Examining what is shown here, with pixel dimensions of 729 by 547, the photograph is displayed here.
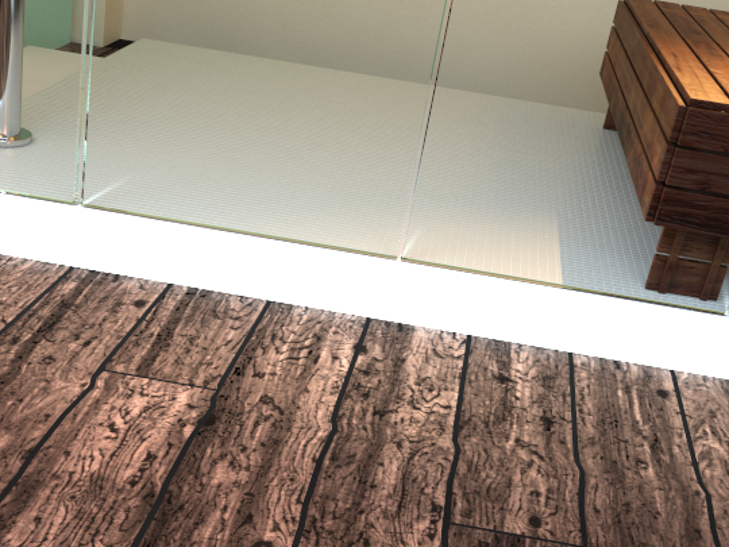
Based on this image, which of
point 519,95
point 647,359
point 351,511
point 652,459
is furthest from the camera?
point 647,359

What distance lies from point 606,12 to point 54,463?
1273mm

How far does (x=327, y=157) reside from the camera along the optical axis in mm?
2402

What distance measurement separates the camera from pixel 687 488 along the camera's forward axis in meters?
2.00

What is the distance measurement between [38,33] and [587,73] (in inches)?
42.3

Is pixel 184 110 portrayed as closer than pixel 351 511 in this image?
No

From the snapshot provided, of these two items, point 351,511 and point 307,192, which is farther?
point 307,192

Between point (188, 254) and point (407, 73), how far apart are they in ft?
1.94

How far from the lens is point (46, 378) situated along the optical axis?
205 centimetres

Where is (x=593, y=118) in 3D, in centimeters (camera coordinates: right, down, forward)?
(44, -30, 231)

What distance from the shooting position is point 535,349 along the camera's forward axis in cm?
247

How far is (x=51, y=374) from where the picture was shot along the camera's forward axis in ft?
6.78

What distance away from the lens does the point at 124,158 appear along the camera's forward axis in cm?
246

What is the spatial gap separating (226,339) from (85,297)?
315mm

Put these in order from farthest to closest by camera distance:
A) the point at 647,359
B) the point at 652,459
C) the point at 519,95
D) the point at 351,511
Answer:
the point at 647,359 → the point at 519,95 → the point at 652,459 → the point at 351,511

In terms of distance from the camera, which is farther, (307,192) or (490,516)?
(307,192)

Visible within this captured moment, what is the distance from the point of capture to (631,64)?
226cm

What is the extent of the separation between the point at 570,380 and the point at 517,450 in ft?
1.14

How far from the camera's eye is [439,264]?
96.9 inches

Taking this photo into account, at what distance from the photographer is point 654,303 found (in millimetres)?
2457

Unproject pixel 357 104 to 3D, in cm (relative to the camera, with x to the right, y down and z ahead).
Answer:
(-1, -33, 235)

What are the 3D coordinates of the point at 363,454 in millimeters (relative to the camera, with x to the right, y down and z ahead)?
(-1, 298, 1958)

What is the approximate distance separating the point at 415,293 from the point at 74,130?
2.52 ft
